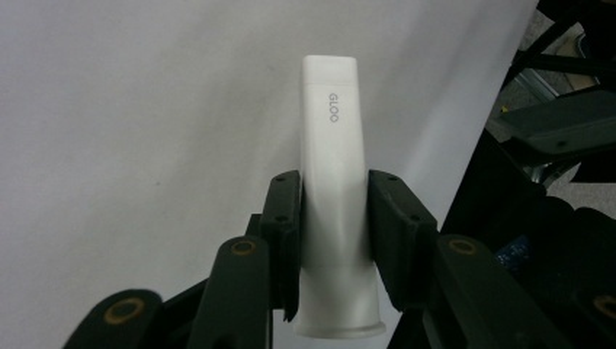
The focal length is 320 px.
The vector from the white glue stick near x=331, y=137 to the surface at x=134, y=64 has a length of 4.2 inches.
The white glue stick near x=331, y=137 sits 3.6 inches from the camera.
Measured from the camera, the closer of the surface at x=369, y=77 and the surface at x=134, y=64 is the surface at x=134, y=64.
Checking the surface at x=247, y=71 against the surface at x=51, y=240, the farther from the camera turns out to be the surface at x=247, y=71.
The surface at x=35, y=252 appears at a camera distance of 4.9 inches.
